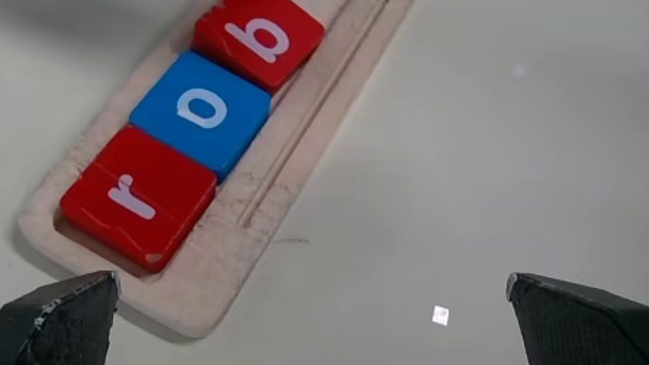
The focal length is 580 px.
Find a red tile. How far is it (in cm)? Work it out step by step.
Position in the image: (141, 197)
Edges: (92, 164), (190, 229)
Apparent span = √((190 − 92)² + (229 − 164)²) = 118 px
Physical span ≈ 3.1 cm
Distance from the camera = focal length × physical span / apparent span = 580 × 3.1 / 118 = 15.2 cm
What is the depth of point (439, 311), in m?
0.155
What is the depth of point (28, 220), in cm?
14.8
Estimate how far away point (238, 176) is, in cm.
16.3
